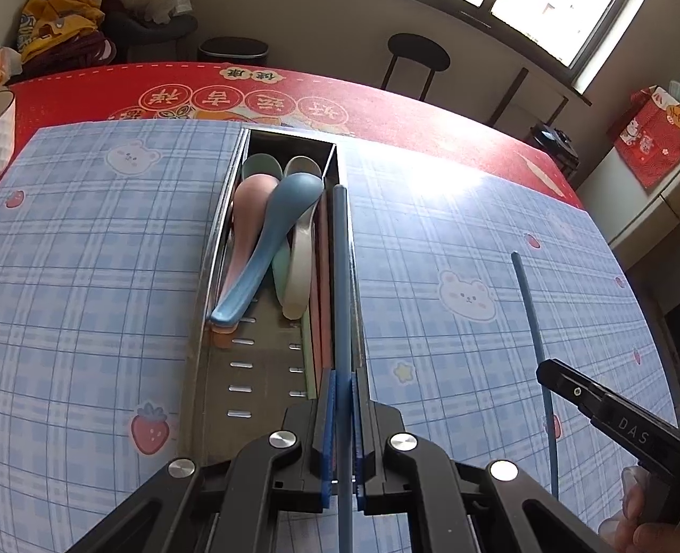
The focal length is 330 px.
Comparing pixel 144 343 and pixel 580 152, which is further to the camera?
pixel 580 152

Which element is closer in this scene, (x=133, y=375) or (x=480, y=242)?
(x=133, y=375)

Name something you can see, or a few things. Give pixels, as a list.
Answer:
- blue chopstick (341, 278)

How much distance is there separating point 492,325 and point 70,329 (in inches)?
13.50

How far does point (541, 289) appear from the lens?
0.338 meters

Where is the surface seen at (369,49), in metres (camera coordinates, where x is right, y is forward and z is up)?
(0.111, 1.031, 0.866)

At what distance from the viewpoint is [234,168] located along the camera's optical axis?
0.768 ft

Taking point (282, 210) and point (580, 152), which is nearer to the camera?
point (282, 210)

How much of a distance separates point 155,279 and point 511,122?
1.718 m

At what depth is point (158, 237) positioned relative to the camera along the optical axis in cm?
22.6

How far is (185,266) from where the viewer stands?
22.0cm

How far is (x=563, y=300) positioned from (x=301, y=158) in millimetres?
348

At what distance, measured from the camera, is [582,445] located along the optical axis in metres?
0.229

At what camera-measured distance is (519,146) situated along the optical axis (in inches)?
24.27

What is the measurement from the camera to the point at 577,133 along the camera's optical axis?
140.0 centimetres

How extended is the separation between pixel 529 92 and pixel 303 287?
164.2 cm

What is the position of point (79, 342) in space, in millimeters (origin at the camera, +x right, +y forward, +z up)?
(-172, 162, -41)

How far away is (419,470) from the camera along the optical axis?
0.065 meters
